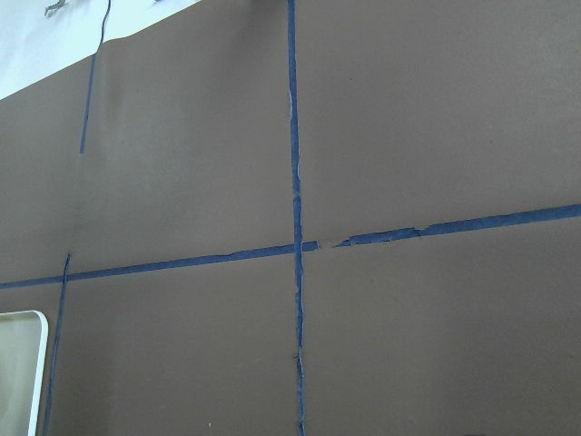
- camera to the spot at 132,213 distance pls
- About 59.6 centimeters.
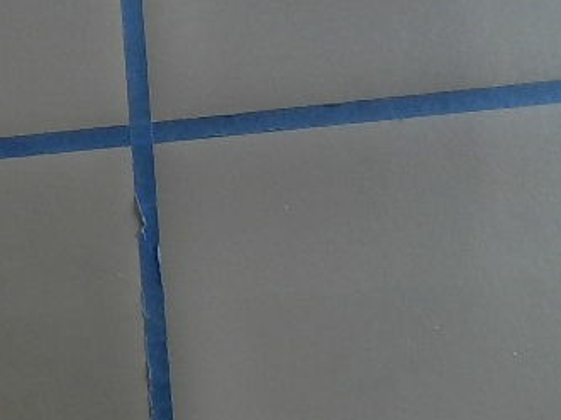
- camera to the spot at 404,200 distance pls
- About 36.0 centimeters.
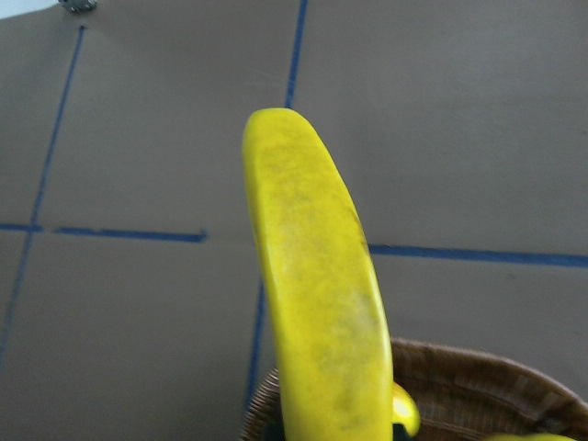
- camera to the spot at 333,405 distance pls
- About 11.7 centimeters.
